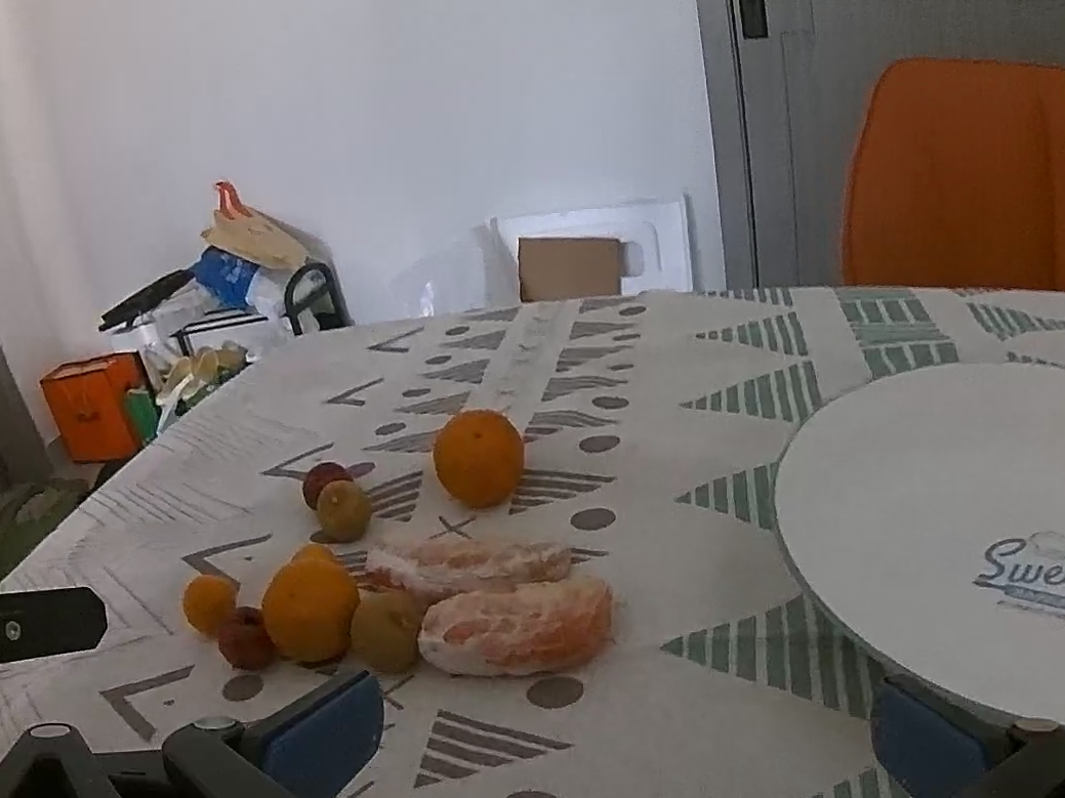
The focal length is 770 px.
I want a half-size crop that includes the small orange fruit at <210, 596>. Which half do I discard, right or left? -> right
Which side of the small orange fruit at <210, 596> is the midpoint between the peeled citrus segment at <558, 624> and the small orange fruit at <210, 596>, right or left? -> right
